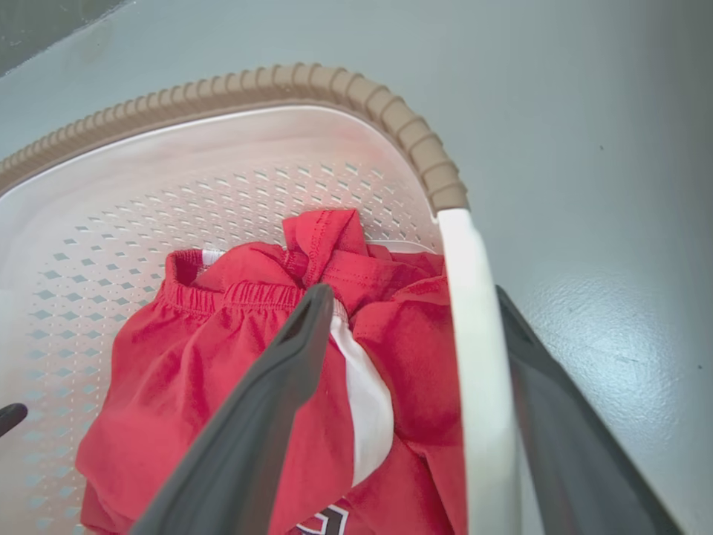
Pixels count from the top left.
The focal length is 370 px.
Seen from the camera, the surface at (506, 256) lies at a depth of 206 mm.
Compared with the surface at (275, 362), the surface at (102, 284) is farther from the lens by 148 mm.
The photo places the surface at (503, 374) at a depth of 62 mm.
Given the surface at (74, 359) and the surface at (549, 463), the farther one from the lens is the surface at (74, 359).
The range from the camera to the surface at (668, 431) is 162 mm.
